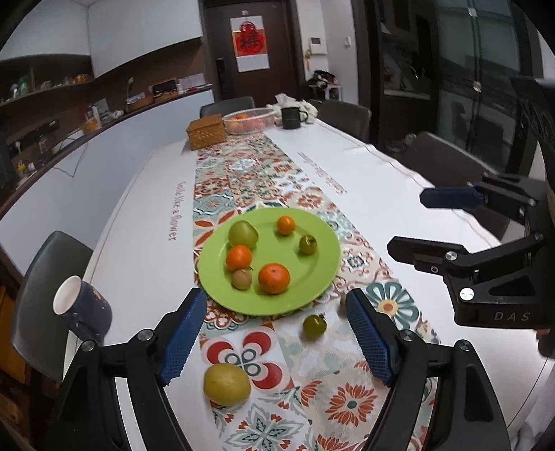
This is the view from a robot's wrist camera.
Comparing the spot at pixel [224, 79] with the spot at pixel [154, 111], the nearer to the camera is the spot at pixel [154, 111].
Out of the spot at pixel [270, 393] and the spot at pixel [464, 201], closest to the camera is the spot at pixel [464, 201].
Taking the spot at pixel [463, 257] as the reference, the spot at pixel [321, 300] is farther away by 0.198 metres.
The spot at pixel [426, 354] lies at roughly 0.056 metres from the camera.
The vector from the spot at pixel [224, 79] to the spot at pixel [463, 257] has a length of 2.461 metres.
